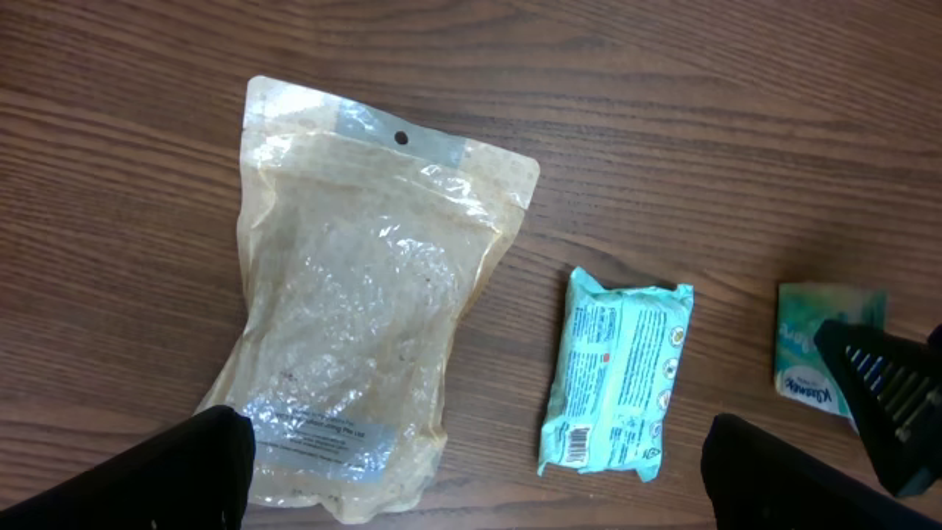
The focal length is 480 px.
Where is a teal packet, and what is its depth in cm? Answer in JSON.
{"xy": [626, 323], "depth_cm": 27.5}
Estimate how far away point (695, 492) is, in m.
0.32
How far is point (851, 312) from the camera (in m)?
0.27
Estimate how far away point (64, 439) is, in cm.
26.7
